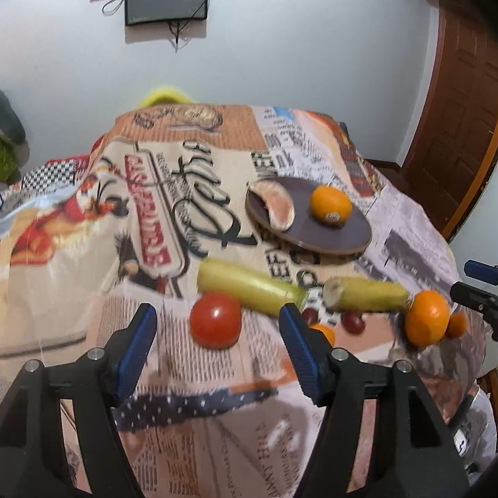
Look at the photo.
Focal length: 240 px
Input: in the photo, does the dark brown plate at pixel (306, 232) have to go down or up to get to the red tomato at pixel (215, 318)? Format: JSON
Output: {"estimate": "down"}
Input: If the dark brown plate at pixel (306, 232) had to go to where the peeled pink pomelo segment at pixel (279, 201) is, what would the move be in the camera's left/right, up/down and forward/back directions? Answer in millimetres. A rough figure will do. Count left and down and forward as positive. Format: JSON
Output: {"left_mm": 34, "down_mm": -42, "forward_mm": 12}
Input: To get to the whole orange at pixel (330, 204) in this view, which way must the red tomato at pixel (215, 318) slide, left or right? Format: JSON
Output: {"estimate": "right"}
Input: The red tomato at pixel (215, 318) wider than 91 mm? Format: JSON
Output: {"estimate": false}
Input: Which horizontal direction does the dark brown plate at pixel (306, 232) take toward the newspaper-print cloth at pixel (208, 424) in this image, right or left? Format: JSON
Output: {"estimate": "left"}
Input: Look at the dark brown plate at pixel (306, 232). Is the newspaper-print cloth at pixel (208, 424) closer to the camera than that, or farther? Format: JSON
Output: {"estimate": "closer"}
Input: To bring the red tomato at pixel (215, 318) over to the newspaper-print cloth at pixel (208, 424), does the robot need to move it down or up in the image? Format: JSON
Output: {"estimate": "down"}
